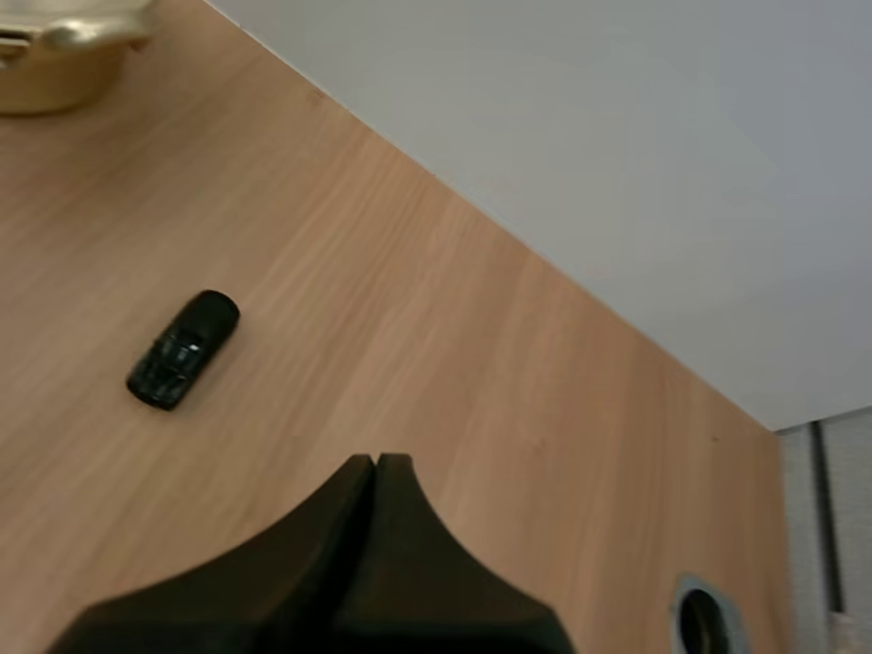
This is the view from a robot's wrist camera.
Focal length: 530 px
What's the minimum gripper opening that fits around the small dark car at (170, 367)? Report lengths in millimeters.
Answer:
It measures about 26mm.
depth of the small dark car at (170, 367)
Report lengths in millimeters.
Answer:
It's roughly 261mm from the lens.
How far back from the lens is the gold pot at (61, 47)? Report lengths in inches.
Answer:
Estimated at 9in.
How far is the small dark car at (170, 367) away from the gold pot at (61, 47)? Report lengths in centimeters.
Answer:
They're about 15cm apart.
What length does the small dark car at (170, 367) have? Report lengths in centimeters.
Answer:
It's about 7cm long.
